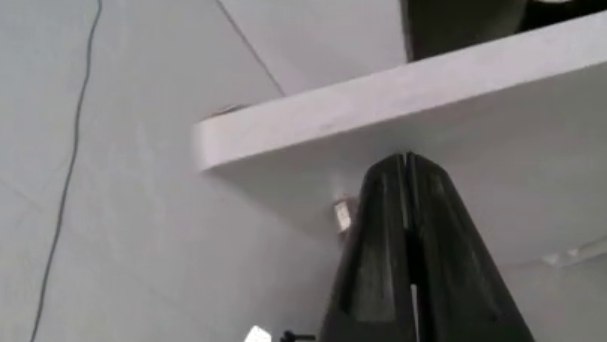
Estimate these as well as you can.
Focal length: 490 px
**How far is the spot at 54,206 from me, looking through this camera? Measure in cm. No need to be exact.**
122 centimeters

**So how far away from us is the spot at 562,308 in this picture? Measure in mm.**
847 millimeters

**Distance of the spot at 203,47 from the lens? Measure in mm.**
1214 millimeters

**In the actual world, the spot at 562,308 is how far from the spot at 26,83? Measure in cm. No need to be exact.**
136 centimeters

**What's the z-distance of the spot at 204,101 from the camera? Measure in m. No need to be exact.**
1.17 meters

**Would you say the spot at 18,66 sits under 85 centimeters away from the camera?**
no

